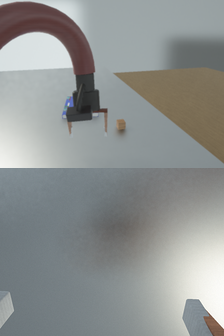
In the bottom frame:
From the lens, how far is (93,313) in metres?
0.168

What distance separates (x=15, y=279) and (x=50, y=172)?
9.9 centimetres

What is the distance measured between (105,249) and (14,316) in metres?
0.113

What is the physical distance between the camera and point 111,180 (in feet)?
0.452

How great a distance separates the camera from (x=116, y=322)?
168mm

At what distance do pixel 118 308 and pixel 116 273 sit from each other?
0.034m

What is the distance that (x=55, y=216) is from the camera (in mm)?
148

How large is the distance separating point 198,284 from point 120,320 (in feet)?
0.249

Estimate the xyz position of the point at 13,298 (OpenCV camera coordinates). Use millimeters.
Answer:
(-93, 44, 170)

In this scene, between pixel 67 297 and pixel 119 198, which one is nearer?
pixel 119 198

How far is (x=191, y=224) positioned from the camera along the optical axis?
0.465 feet

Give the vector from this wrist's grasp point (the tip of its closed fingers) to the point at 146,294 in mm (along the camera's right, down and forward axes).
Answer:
(39, 9, 61)

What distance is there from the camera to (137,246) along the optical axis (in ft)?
0.489

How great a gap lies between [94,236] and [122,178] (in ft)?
0.163

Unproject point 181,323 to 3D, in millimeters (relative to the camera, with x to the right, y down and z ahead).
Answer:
(63, 65, 164)

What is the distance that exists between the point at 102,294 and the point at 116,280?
1.8 centimetres

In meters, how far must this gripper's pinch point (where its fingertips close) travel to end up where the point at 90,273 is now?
0.062

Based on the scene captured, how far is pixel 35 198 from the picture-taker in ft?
0.477

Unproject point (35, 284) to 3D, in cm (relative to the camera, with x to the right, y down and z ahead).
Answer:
(-7.0, 3.0, 16.5)

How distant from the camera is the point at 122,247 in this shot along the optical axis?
0.150 meters

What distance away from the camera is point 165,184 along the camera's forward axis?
136 mm

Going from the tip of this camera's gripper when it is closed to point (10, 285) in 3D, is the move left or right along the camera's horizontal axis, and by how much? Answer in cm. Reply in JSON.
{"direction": "left", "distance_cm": 8.6}
